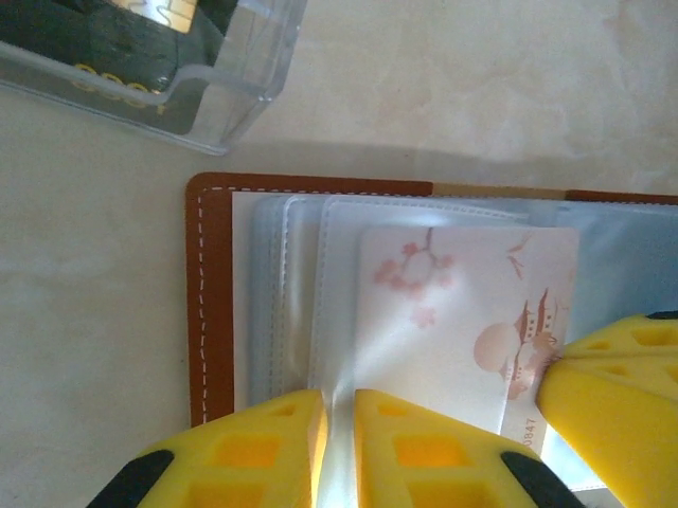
Pixel <64, 271> and pixel <611, 360>: distance, in cm? -> 12.3
Pixel <398, 479> and pixel <587, 82>: distance, in cm? -> 14.2
Pixel <135, 295> and pixel <278, 82>: distance, in cm? -> 5.6
What is the depth separation between pixel <398, 479> and pixel <611, 360>, the farther of the two, in cm? -> 4.3
